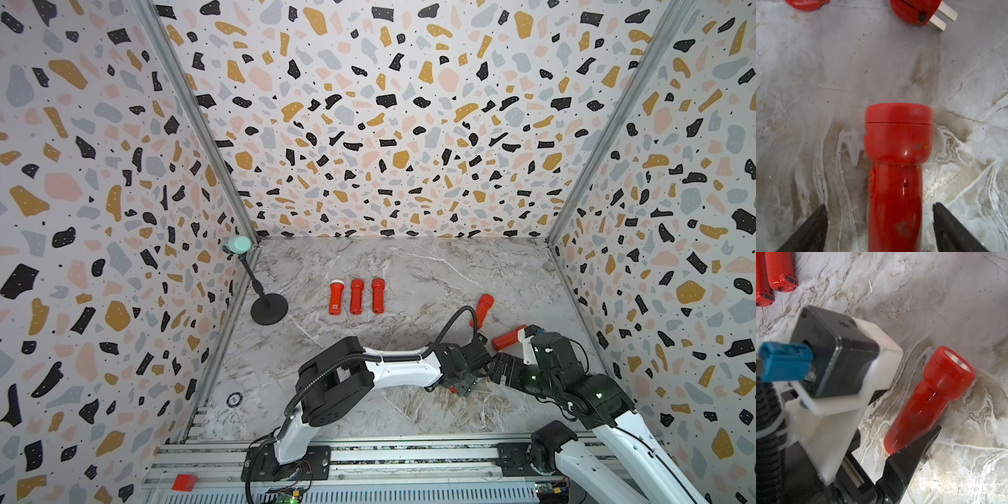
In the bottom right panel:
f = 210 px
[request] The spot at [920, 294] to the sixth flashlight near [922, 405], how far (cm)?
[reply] 12.7
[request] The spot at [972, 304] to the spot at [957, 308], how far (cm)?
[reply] 1.7
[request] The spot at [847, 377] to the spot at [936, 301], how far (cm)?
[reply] 16.3
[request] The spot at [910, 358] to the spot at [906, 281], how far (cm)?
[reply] 9.0
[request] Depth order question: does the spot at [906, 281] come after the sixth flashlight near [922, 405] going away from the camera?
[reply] yes
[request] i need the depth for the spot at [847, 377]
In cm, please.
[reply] 12.1
